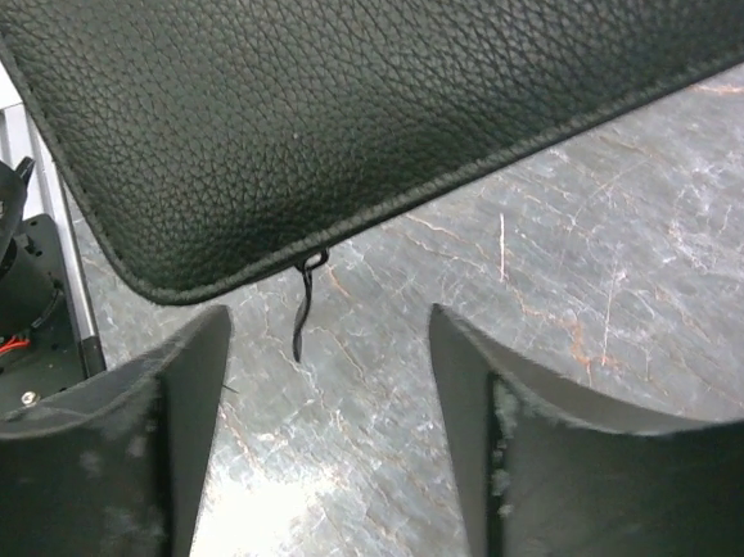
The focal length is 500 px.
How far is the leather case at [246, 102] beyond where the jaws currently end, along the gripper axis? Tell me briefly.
Around 5 mm to go.

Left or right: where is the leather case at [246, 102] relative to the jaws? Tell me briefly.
Going by the photo, left.

